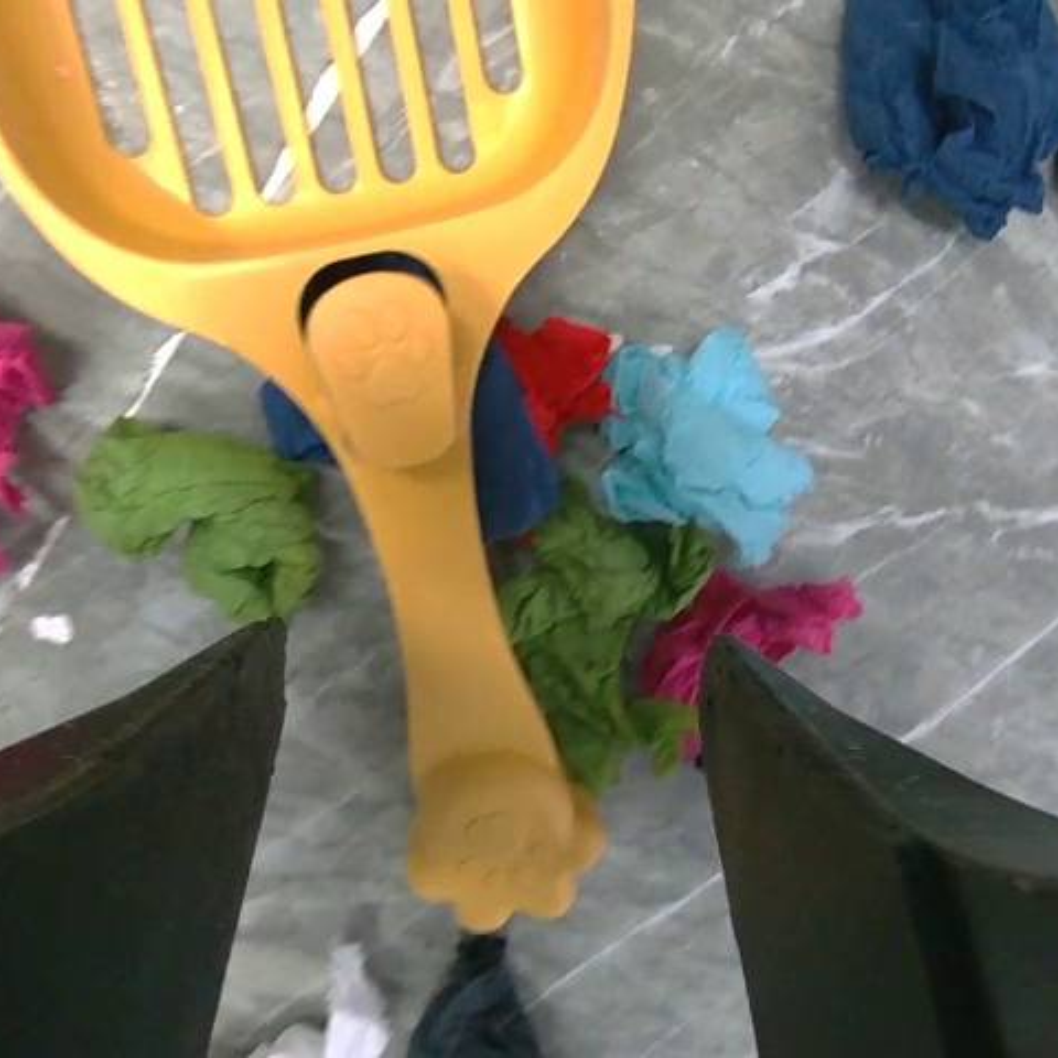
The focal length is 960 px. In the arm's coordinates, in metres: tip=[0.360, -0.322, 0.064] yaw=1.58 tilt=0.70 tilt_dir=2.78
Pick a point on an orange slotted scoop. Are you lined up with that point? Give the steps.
Orange slotted scoop: at (371, 358)
Spot straight below the gripper: (459, 604)
Gap right in the picture ≈ -0.017 m
Gap up in the picture ≈ 0.045 m
Picture right, in the arm's axes = (cos(yaw), sin(yaw)) = (cos(1.58), sin(1.58)) = (-0.009, 1.000)
Picture up, in the arm's axes = (-sin(yaw), cos(yaw)) = (-1.000, -0.009)
Move = gap right * picture right + gap up * picture up = -0.017 * (-0.009, 1.000) + 0.045 * (-1.000, -0.009) = (-0.045, -0.017) m
Target = tip + move = (0.360, -0.322) + (-0.045, -0.017) = (0.315, -0.339) m
Length of the move = sqrt((-0.045)^2 + (-0.017)^2) = 0.048 m
Lined up (within 0.02 m)? 0.048 >= 0.02, so no
